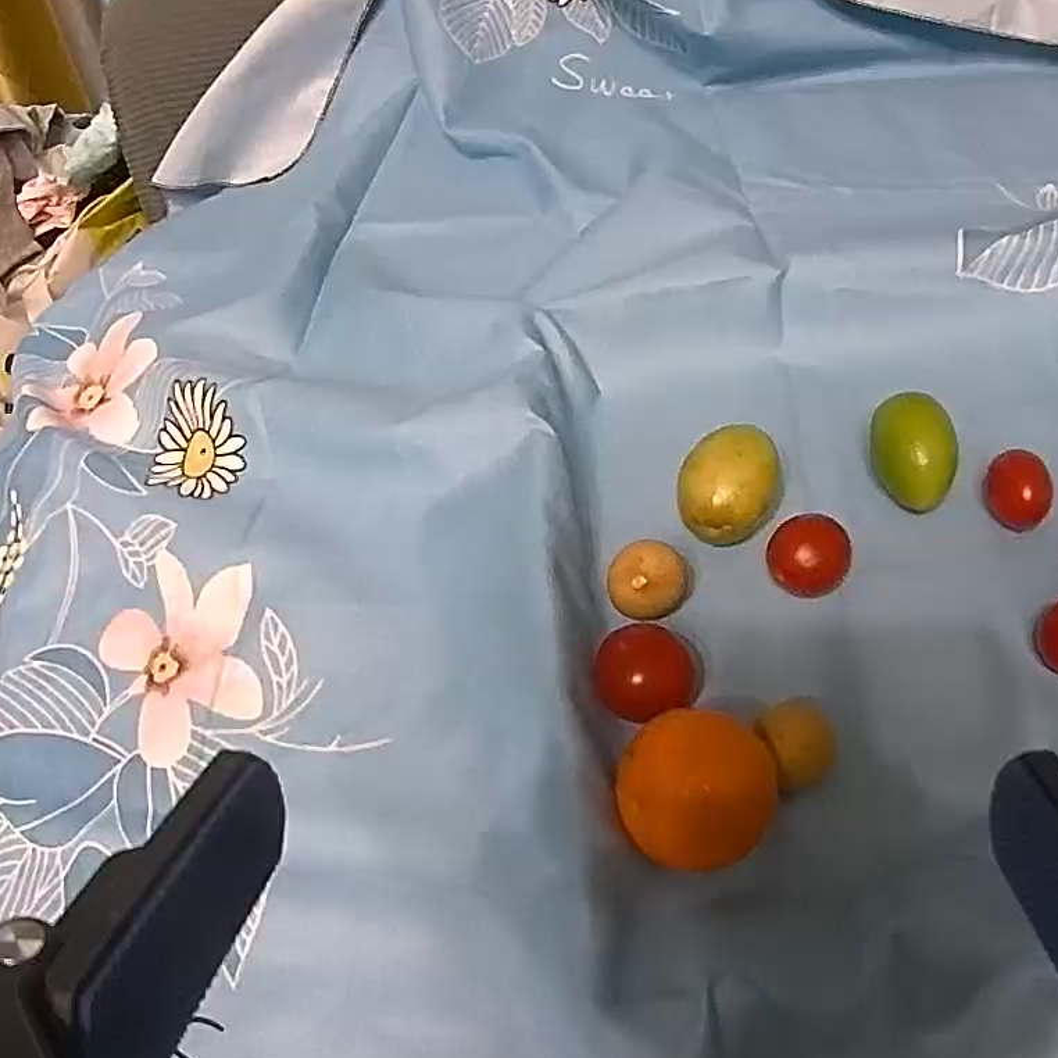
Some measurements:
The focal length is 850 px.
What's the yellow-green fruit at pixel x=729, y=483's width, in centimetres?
Best guess: 3.7 cm.
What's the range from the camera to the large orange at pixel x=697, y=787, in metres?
0.215 m.
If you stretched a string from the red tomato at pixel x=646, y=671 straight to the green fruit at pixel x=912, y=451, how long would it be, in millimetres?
About 124 mm.
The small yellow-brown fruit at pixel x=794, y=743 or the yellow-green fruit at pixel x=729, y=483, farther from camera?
The yellow-green fruit sits farther back.
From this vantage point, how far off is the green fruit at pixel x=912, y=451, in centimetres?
It's roughly 29.3 cm from the lens.
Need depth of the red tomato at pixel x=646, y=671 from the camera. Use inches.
Approximately 10.0 in.
